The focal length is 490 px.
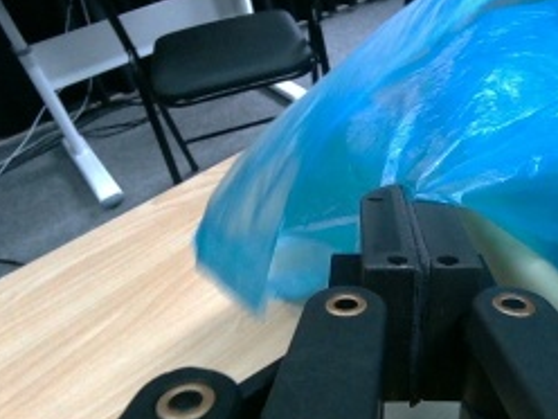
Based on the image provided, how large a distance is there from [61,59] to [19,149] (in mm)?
442

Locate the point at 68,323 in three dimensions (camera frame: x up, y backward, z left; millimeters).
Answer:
(-84, -389, 153)

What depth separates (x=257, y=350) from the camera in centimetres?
33.0

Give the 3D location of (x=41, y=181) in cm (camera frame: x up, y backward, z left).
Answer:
(9.5, -179.9, 79.3)

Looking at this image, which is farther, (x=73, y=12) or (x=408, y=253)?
(x=73, y=12)

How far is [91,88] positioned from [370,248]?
7.185 feet

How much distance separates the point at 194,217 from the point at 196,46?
91.9cm

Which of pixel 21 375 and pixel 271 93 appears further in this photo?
pixel 271 93

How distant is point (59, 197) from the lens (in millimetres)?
1693

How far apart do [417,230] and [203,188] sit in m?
0.41

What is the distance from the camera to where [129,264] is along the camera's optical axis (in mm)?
425

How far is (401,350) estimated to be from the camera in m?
0.08

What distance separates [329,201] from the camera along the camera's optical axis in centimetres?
16.2

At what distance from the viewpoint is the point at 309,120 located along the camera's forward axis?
18.2 centimetres

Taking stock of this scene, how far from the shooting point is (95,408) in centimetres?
32.6

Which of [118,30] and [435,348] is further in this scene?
[118,30]

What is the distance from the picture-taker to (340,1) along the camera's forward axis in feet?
8.05
